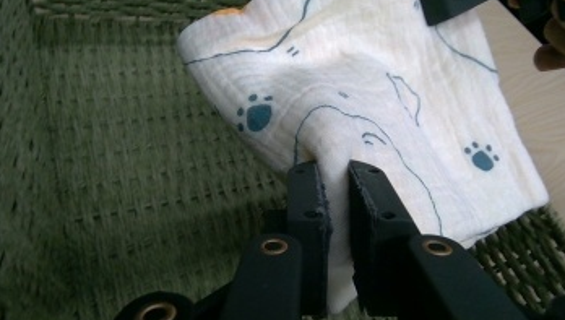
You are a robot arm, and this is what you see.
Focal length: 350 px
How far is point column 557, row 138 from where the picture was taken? 46.2 cm
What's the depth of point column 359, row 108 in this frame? 14.1 cm
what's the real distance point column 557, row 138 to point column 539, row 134 3.3 cm
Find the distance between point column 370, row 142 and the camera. 12.5 cm
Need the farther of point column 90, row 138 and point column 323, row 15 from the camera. point column 90, row 138
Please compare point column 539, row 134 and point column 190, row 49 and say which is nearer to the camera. point column 190, row 49
